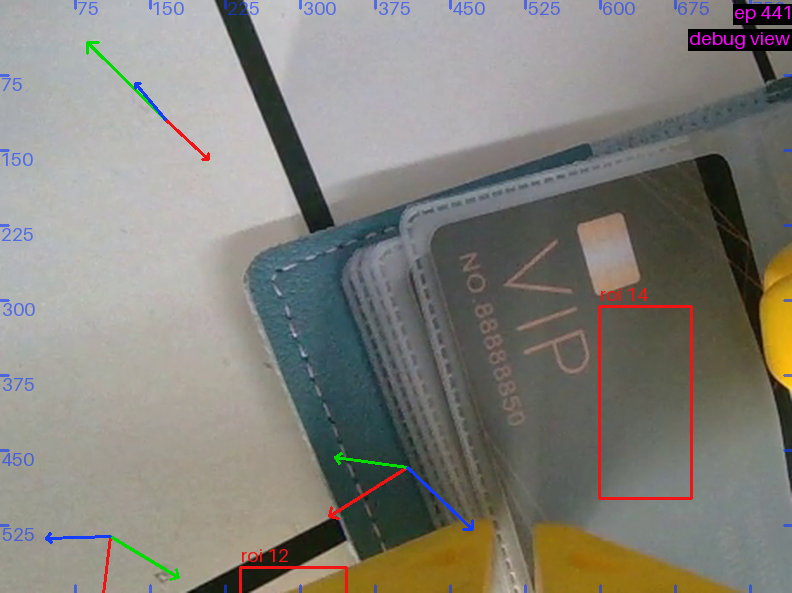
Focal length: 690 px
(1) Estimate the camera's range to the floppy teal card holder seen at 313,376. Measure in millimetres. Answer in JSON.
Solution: {"estimate_mm": 91}
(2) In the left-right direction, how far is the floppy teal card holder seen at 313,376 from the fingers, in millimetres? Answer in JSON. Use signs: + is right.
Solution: {"right_mm": -26}
